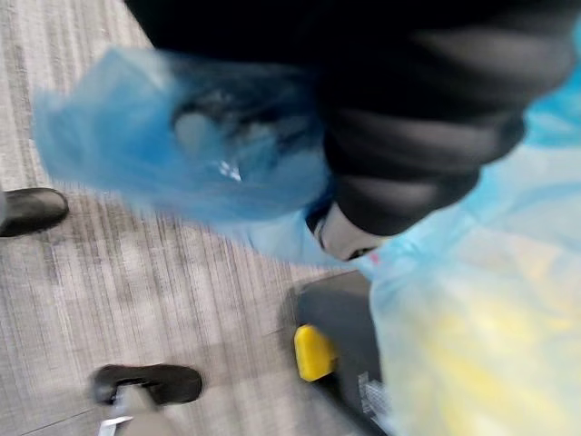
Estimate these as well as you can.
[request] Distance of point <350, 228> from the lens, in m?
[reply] About 0.08 m.
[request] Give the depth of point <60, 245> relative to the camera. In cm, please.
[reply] That's 46 cm.
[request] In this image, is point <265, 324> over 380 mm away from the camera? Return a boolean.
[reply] True
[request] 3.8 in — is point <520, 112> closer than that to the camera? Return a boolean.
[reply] True
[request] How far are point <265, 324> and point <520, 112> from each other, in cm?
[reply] About 61 cm apart.
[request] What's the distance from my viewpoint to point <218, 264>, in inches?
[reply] That's 22 in.
